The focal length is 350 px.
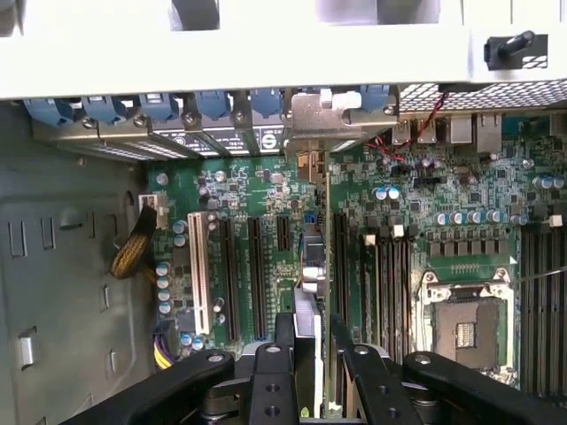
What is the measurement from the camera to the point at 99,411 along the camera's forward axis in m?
0.07

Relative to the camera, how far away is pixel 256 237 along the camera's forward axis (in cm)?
24.5

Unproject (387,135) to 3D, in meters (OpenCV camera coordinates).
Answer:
(0.072, -0.056, 0.241)

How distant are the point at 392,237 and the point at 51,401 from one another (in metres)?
0.21

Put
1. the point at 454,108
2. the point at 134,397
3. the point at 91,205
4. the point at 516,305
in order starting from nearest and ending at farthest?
the point at 134,397
the point at 91,205
the point at 454,108
the point at 516,305

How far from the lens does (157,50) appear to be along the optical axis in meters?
0.10

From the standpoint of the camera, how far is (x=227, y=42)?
0.320 ft

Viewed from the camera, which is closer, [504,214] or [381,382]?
[381,382]

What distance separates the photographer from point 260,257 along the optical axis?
0.25 metres

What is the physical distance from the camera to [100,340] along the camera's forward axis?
189mm

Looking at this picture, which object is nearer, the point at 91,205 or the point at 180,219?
the point at 91,205

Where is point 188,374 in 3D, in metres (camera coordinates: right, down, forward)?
(-0.025, 0.042, 0.091)

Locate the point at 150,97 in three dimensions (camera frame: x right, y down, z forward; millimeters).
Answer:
(-48, -43, 126)

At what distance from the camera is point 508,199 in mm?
259

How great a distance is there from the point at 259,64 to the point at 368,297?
0.670ft

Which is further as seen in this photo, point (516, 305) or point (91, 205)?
point (516, 305)

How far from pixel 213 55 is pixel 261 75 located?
0.048 feet

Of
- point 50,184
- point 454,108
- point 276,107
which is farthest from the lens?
point 454,108

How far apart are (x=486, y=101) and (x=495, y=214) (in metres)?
0.09

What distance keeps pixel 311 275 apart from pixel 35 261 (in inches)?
4.47

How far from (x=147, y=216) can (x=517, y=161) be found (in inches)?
10.35

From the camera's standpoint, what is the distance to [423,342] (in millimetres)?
262

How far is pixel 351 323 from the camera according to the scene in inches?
10.27
